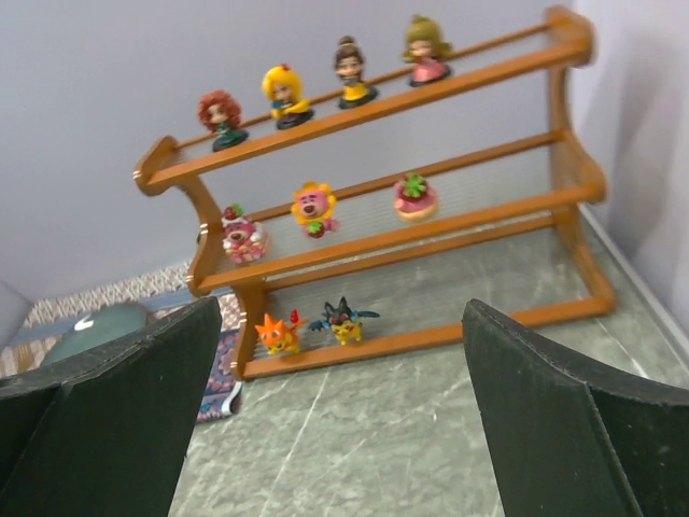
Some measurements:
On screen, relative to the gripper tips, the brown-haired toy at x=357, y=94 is higher.
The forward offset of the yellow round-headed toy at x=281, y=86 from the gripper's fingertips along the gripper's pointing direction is 335 millimetres.
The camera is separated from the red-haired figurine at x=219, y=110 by 463 millimetres.
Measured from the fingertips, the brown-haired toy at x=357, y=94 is 353 millimetres away.
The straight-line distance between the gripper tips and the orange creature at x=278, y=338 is 415 millimetres.
